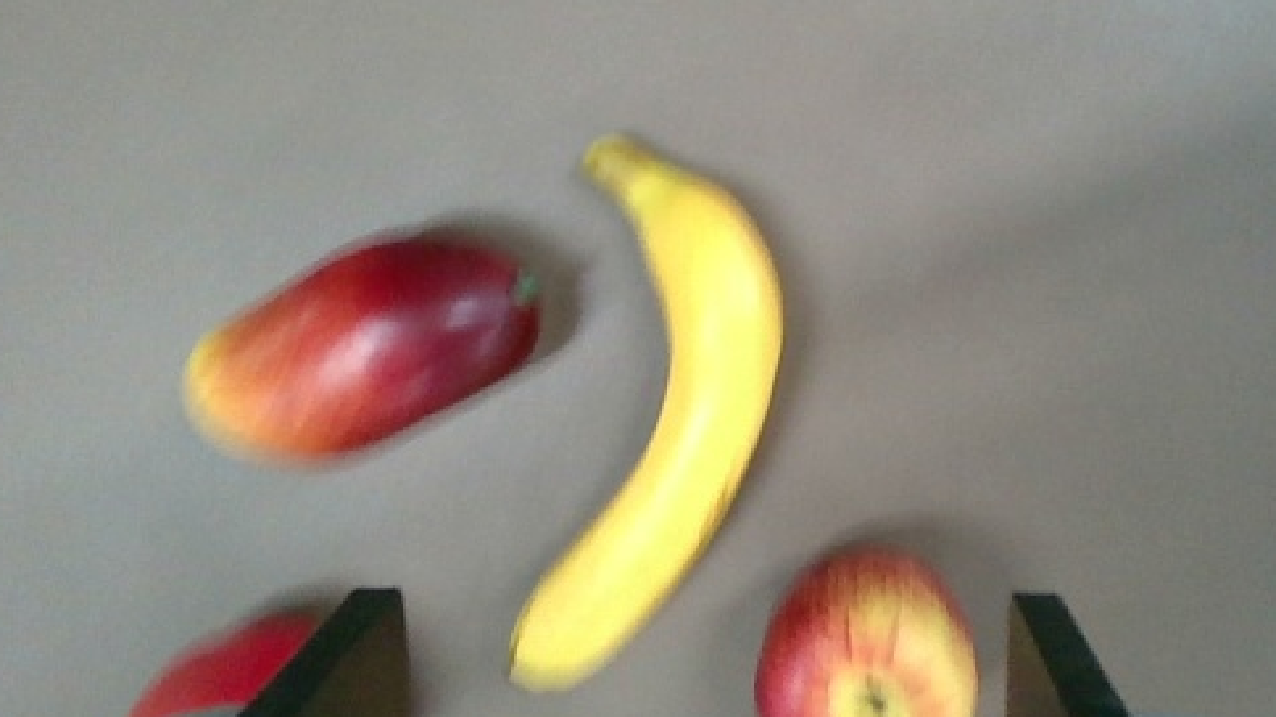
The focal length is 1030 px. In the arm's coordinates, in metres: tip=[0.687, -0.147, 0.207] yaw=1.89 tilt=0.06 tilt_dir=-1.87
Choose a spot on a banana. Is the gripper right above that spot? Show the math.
Banana: pixel (623, 565)
Where the gripper would land: (769, 418)
Gap right in the picture: about -0.050 m
Gap up in the picture: about -0.048 m
Picture right, in the arm's axes = (cos(yaw), sin(yaw)) = (cos(1.89), sin(1.89)) = (-0.314, 0.949)
Picture up, in the arm's axes = (-sin(yaw), cos(yaw)) = (-0.949, -0.314)
Move = gap right * picture right + gap up * picture up = -0.050 * (-0.314, 0.949) + (-0.048) * (-0.949, -0.314) = (0.061, -0.032) m
Goal = tip + move = (0.687, -0.147) + (0.061, -0.032) = (0.748, -0.179) m
Length of the move = sqrt(0.061^2 + (-0.032)^2) = 0.069 m
Lined up (within 0.02 m)? 0.069 >= 0.02, so no
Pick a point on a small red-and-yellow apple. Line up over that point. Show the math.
Small red-and-yellow apple: pixel (863, 670)
Where the gripper would land: (769, 418)
Gap right in the picture: about 0.029 m
Gap up in the picture: about -0.072 m
Picture right, in the arm's axes = (cos(yaw), sin(yaw)) = (cos(1.89), sin(1.89)) = (-0.314, 0.949)
Picture up, in the arm's axes = (-sin(yaw), cos(yaw)) = (-0.949, -0.314)
Move = gap right * picture right + gap up * picture up = 0.029 * (-0.314, 0.949) + (-0.072) * (-0.949, -0.314) = (0.059, 0.050) m
Goal = tip + move = (0.687, -0.147) + (0.059, 0.050) = (0.746, -0.097) m
Length of the move = sqrt(0.059^2 + 0.050^2) = 0.077 m
Already lined up (within 0.02 m)? 0.077 >= 0.02, so no
